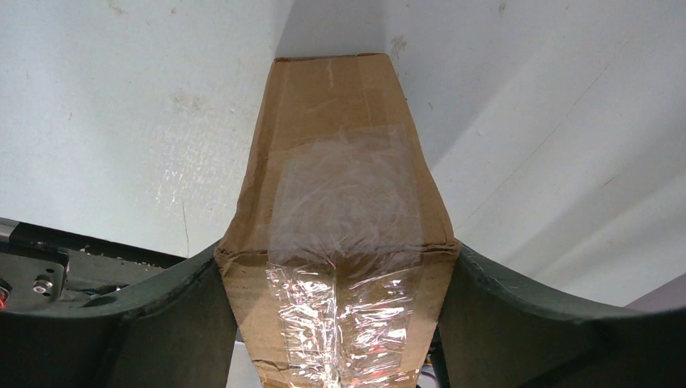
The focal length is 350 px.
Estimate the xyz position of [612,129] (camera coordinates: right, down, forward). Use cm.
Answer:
(24.4, -6.0, 31.4)

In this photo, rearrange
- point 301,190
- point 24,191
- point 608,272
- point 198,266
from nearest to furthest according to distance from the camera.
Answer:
point 198,266 < point 301,190 < point 24,191 < point 608,272

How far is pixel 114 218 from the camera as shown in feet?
0.971

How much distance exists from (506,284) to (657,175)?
0.408m

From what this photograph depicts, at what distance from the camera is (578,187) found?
0.361m

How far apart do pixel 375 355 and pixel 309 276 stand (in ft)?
0.179

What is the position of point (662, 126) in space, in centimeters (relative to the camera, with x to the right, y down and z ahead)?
(29.7, -6.4, 32.2)

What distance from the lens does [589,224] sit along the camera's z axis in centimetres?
40.8

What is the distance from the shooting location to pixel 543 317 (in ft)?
0.205

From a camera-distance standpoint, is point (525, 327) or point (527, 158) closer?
point (525, 327)

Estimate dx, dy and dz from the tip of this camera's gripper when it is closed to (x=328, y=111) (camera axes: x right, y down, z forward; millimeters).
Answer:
(-5, -57, 15)

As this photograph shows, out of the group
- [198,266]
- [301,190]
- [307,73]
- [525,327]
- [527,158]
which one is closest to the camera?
[525,327]

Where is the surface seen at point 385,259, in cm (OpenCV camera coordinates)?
(1.2, 2.0, 10.6)

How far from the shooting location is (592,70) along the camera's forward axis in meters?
0.270

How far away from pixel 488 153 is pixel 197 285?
0.282m

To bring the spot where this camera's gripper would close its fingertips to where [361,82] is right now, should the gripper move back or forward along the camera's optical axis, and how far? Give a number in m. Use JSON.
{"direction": "forward", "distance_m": 0.039}

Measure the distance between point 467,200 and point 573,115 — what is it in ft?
0.381

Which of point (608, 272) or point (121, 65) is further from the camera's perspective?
point (608, 272)

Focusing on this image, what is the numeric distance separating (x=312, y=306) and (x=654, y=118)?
0.368m

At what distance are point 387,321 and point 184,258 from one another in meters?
0.283

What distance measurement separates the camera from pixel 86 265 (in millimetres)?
323

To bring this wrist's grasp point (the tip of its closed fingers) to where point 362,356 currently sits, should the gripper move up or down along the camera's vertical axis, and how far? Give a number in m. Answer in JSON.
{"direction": "down", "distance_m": 0.047}

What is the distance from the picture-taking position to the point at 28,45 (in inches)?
7.92

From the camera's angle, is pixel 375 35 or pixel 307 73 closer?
pixel 307 73

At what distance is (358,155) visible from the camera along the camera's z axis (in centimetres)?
13.9

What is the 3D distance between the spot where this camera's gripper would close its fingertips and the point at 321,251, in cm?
4.4

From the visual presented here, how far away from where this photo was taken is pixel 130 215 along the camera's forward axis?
0.296 metres
